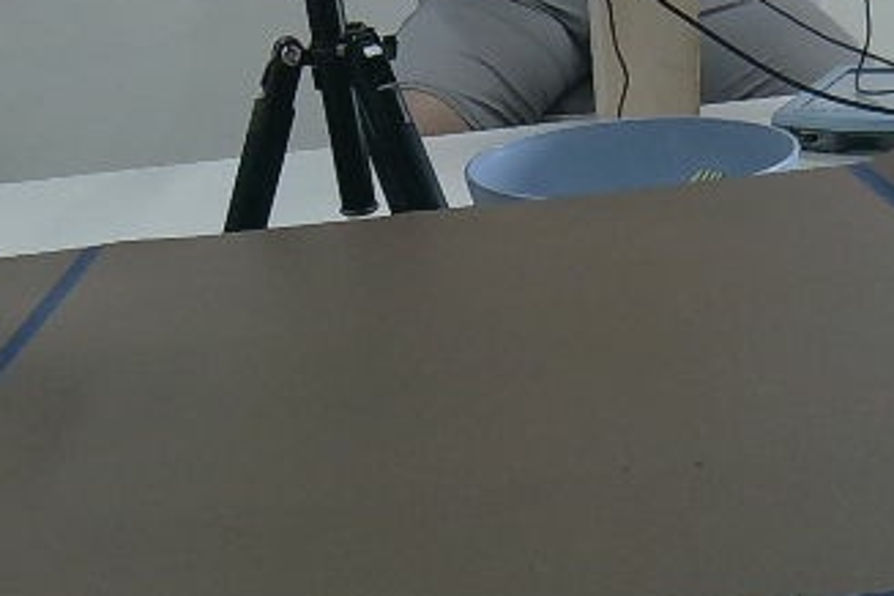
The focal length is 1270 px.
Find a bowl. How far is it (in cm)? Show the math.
Position in the image: (649, 151)
Endpoints: (465, 172), (791, 135)
Apparent span = sqrt((791 - 465)^2 + (172 - 135)^2) = 328 px
Actual span: about 19.7 cm
Depth = focal length * actual span / apparent span = 1270 * 19.7 / 328 = 76.3 cm
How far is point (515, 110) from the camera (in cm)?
144.5
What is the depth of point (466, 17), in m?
1.48
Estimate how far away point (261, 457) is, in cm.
41.6
